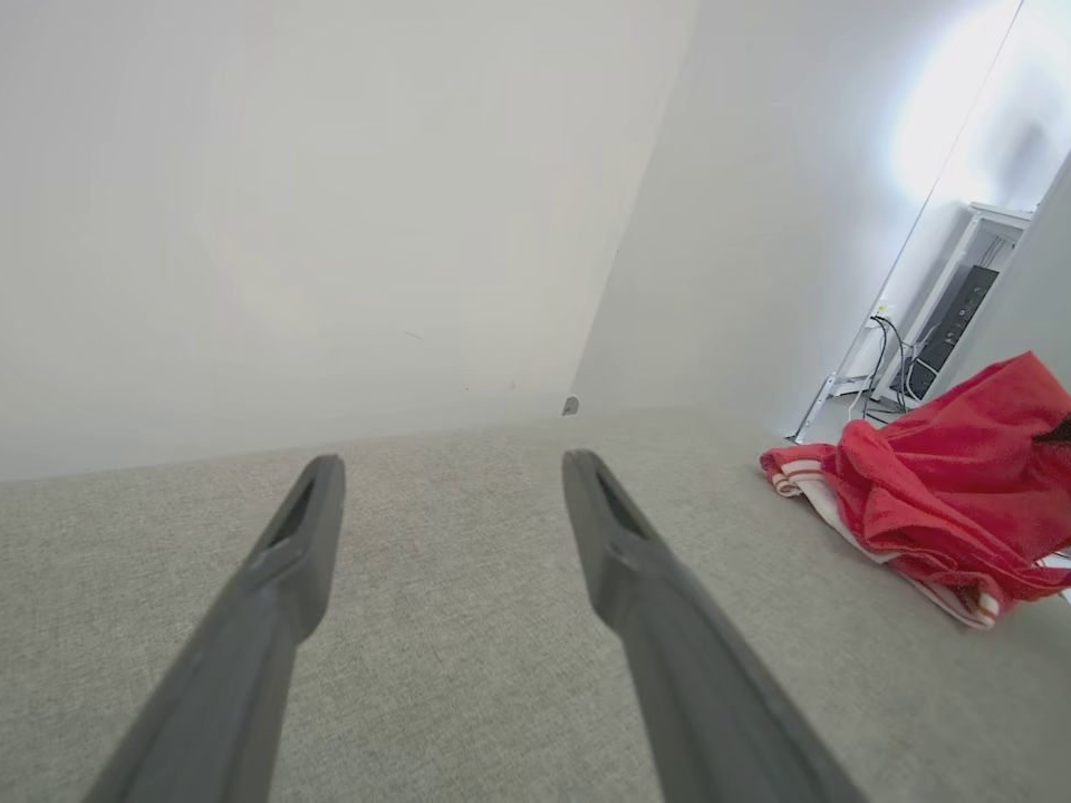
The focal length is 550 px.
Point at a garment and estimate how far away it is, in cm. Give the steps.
Location: (953, 497)
Opposite edges: (918, 409), (1015, 602)
Span in the image = √((1015 − 918)² + (602 − 409)²) = 216 px
Physical span ≈ 14.5 cm
Distance = focal length × physical span / span in the image = 550 × 14.5 / 216 = 36.9 cm
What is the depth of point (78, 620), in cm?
19.9
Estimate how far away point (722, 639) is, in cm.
6.1
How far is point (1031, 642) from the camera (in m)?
0.290
